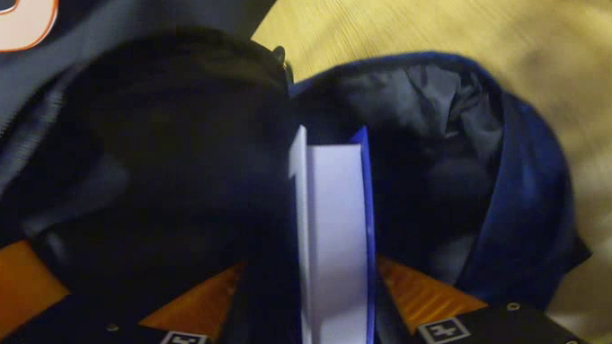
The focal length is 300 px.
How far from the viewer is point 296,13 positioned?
386 mm

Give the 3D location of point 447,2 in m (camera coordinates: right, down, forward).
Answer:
(0.133, -0.170, 0.194)

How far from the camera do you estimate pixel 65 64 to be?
1.083ft

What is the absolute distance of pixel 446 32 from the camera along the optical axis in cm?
20.3

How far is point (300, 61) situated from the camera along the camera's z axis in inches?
14.96

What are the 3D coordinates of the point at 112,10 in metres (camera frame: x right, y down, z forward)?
(-0.299, -0.271, 0.296)

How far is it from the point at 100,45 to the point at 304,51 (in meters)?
0.35

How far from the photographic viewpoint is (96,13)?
11.18 inches

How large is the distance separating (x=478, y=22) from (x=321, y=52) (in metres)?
0.21

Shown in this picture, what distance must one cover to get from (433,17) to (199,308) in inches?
11.54

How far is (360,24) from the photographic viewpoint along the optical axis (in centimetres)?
28.3

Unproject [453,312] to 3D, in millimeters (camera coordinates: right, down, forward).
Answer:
(50, 56, 77)

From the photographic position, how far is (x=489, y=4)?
16.3 centimetres

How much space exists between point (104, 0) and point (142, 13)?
74 mm

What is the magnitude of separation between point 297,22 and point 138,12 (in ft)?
0.86

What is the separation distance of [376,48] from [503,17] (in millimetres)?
144

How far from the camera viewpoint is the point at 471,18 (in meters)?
0.18

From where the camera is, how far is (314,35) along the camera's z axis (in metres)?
0.35
